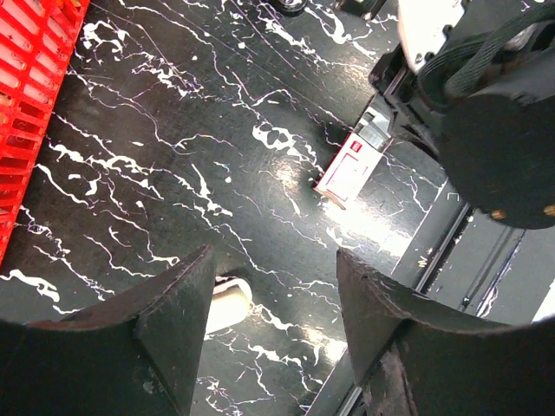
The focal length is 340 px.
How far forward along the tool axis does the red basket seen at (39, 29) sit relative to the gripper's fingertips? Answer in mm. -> 192 millimetres
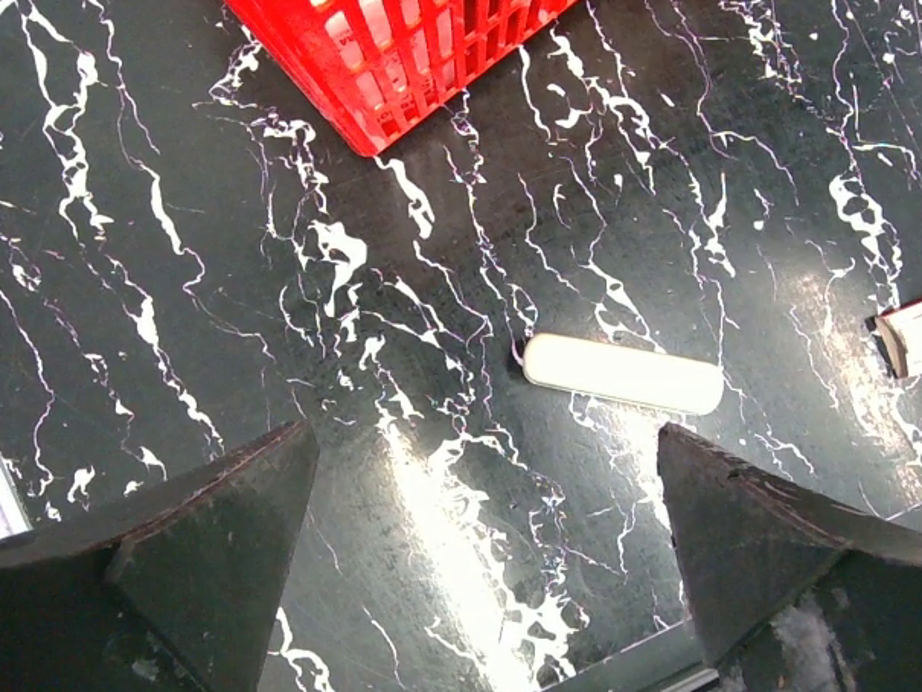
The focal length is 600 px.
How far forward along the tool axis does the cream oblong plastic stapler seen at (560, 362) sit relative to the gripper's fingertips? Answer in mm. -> 122 millimetres
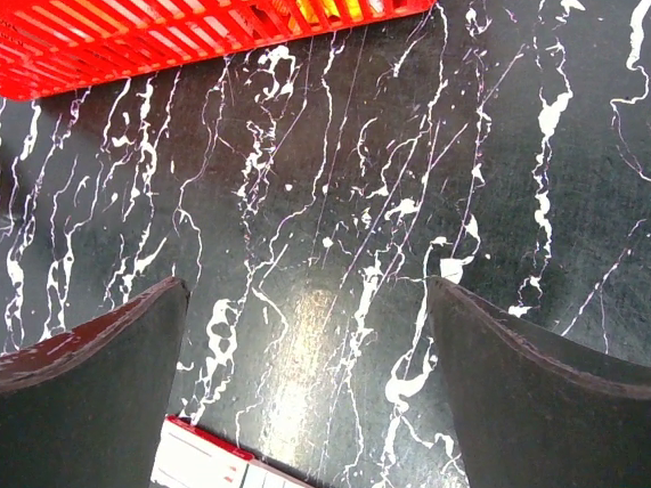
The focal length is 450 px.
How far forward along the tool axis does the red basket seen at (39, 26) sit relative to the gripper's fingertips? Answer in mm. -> 204 millimetres
